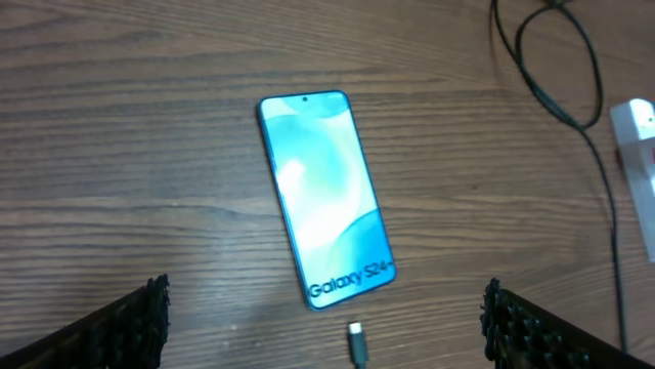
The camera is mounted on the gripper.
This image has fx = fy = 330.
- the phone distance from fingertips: 15.7 centimetres
